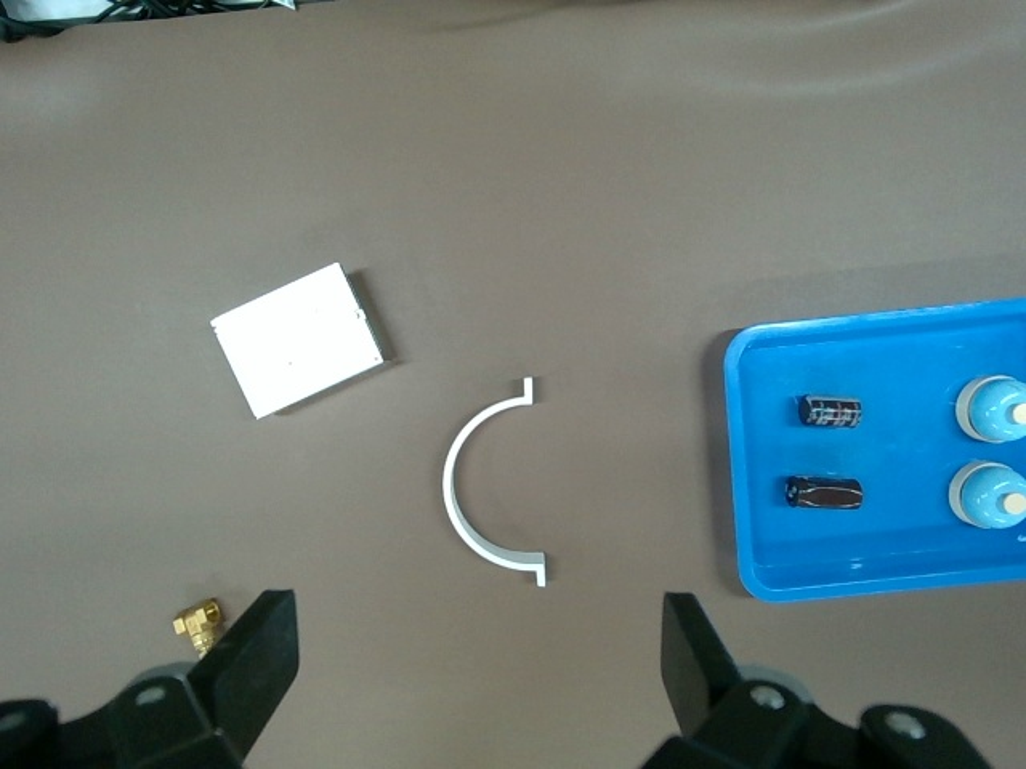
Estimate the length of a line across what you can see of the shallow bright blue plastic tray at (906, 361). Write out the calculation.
Physical span ≈ 26.1 cm
Edges: (872, 314), (894, 590)
Apparent span = √((894 - 872)² + (590 - 314)²) = 277 px
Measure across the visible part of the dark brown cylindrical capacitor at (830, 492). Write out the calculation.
Physical span ≈ 6.7 cm
Edges: (785, 490), (861, 494)
Apparent span = √((861 - 785)² + (494 - 490)²) = 76 px
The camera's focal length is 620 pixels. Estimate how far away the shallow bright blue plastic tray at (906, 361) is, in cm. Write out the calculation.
Depth = focal length · physical span / apparent span = 620 · 26.1 / 277 = 58.4 cm
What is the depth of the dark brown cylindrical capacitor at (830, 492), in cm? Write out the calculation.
Depth = focal length · physical span / apparent span = 620 · 6.7 / 76 = 54.7 cm
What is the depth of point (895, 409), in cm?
59.9
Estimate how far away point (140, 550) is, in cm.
61.6
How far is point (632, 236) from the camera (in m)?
0.590
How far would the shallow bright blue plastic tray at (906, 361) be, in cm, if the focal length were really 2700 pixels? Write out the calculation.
Depth = focal length · physical span / apparent span = 2700 · 26.1 / 277 = 254.4 cm
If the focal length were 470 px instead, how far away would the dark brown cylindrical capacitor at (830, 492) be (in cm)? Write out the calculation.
Depth = focal length · physical span / apparent span = 470 · 6.7 / 76 = 41.4 cm
